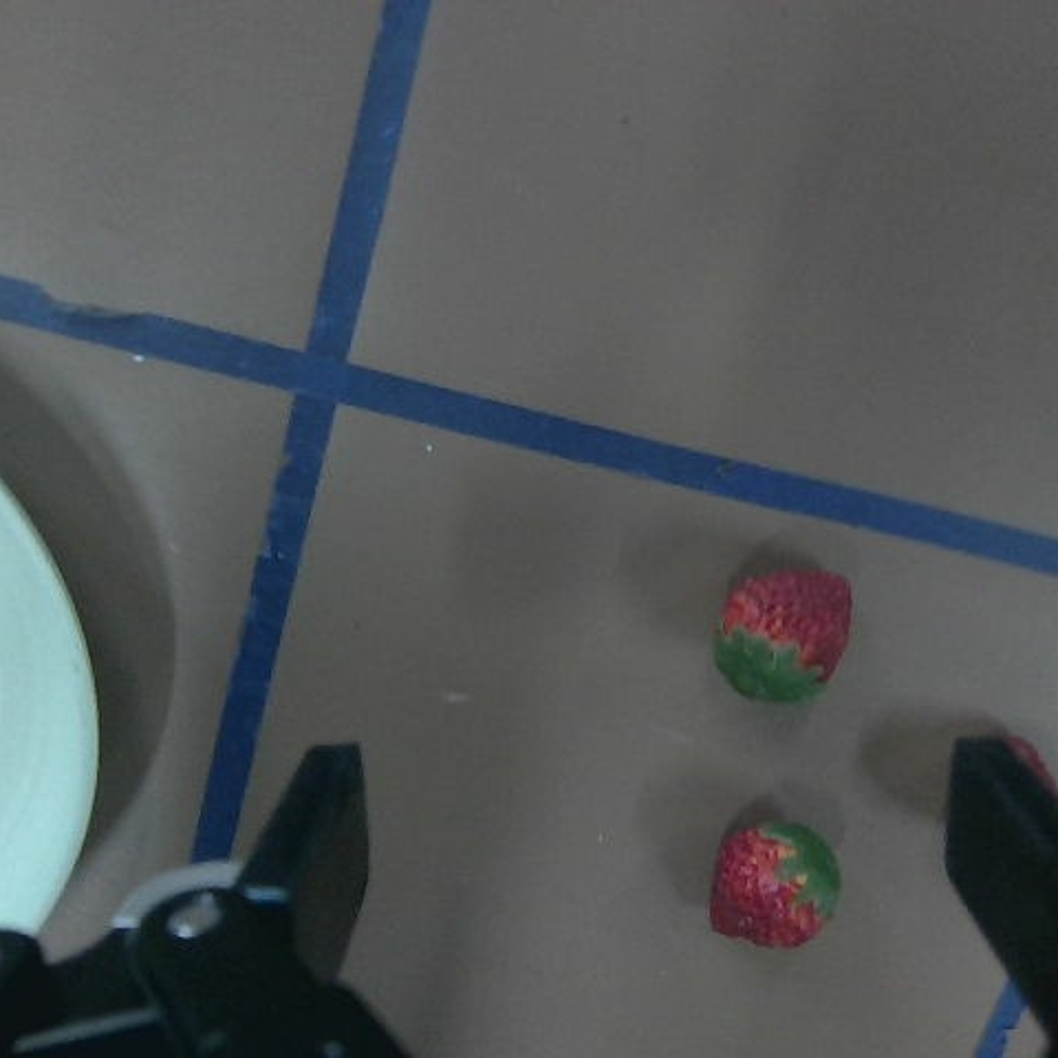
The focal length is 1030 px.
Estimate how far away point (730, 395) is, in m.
0.251
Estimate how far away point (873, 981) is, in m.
0.303
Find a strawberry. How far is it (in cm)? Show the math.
Pixel: (779, 640)
Opposite edges: (717, 634), (847, 634)
Apparent size = 847 − 717 = 130 px
Physical size ≈ 3.1 cm
Depth = focal length × physical size / apparent size = 1030 × 3.1 / 130 = 24.6 cm
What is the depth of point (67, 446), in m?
0.235
